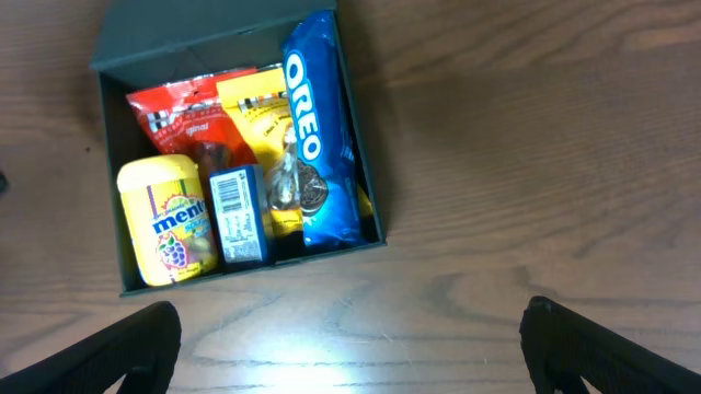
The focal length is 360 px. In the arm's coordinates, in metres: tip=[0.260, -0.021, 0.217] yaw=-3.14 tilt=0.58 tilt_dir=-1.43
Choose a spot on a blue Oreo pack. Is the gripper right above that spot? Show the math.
Blue Oreo pack: pixel (324, 143)
Going straight down, the gripper lands at: (370, 271)
Gap right in the picture ≈ -0.029 m
Gap up in the picture ≈ 0.092 m
Picture right, in the arm's axes = (cos(yaw), sin(yaw)) = (cos(-3.14), sin(-3.14)) = (-1.000, -0.002)
Picture up, in the arm's axes = (-sin(yaw), cos(yaw)) = (0.002, -1.000)
Move = gap right · picture right + gap up · picture up = -0.029 · (-1.000, -0.002) + 0.092 · (0.002, -1.000) = (0.029, -0.092) m
New position = tip + move = (0.260, -0.021) + (0.029, -0.092) = (0.289, -0.113) m
Length of the move = √(0.029² + (-0.092)²) = 0.096 m
Lined up (within 0.02 m)? 0.096 ≥ 0.02, so no
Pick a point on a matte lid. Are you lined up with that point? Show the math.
Matte lid: pixel (151, 27)
Going straight down, the gripper lands at: (370, 271)
Gap right in the picture ≈ -0.171 m
Gap up in the picture ≈ 0.191 m
Picture right, in the arm's axes = (cos(yaw), sin(yaw)) = (cos(-3.14), sin(-3.14)) = (-1.000, -0.002)
Picture up, in the arm's axes = (-sin(yaw), cos(yaw)) = (0.002, -1.000)
Move = gap right · picture right + gap up · picture up = -0.171 · (-1.000, -0.002) + 0.191 · (0.002, -1.000) = (0.171, -0.191) m
New position = tip + move = (0.260, -0.021) + (0.171, -0.191) = (0.431, -0.212) m
Length of the move = √(0.171² + (-0.191)²) = 0.256 m
Lined up (within 0.02 m)? 0.256 ≥ 0.02, so no
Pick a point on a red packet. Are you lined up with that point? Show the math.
Red packet: pixel (183, 119)
Going straight down, the gripper lands at: (370, 271)
Gap right in the picture ≈ -0.158 m
Gap up in the picture ≈ 0.127 m
Picture right, in the arm's axes = (cos(yaw), sin(yaw)) = (cos(-3.14), sin(-3.14)) = (-1.000, -0.002)
Picture up, in the arm's axes = (-sin(yaw), cos(yaw)) = (0.002, -1.000)
Move = gap right · picture right + gap up · picture up = -0.158 · (-1.000, -0.002) + 0.127 · (0.002, -1.000) = (0.158, -0.127) m
New position = tip + move = (0.260, -0.021) + (0.158, -0.127) = (0.418, -0.148) m
Length of the move = √(0.158² + (-0.127)²) = 0.203 m
Lined up (within 0.02 m)? 0.203 ≥ 0.02, so no
